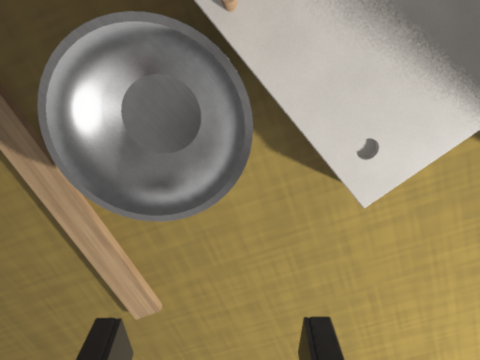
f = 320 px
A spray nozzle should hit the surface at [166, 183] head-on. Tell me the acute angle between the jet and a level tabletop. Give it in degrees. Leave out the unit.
48
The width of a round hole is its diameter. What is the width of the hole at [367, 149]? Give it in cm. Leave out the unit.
1
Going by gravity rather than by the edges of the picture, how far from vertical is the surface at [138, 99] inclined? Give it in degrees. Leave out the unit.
90
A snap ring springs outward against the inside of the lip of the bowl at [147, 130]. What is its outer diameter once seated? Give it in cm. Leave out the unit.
9
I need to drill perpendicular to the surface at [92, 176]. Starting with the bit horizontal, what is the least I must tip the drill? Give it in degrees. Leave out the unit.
16
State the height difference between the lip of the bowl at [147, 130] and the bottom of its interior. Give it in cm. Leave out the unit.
3
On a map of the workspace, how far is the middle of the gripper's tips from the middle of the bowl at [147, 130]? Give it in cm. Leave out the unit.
7
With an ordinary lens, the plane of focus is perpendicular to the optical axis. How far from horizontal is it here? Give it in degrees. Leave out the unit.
24
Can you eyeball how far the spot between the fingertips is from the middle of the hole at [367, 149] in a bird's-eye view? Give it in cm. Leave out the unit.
9
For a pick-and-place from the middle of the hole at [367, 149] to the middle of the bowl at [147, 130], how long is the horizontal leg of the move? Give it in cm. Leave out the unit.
11
